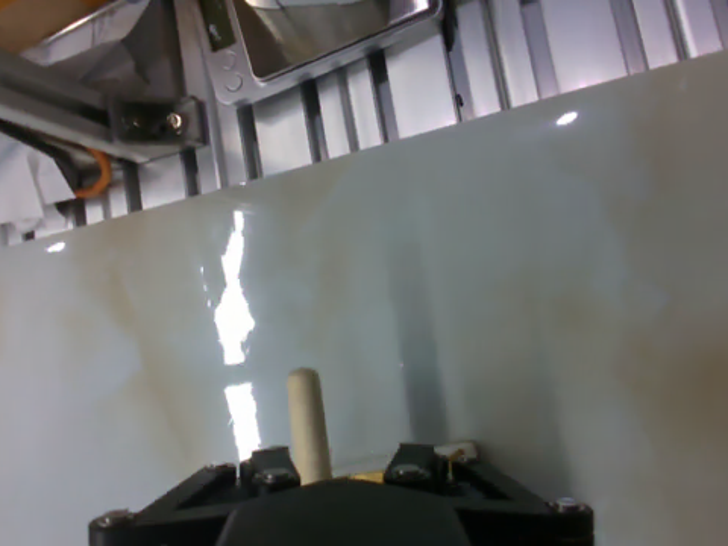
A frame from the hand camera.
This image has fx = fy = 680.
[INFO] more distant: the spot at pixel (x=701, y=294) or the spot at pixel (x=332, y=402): the spot at pixel (x=332, y=402)
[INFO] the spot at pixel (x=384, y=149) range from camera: 0.341 metres
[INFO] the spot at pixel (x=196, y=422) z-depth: 0.364 metres
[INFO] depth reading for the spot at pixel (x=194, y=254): 0.373 metres
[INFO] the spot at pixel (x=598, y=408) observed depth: 0.299 metres
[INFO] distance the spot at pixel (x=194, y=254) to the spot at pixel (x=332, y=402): 0.112 metres
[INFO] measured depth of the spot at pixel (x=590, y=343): 0.302 metres
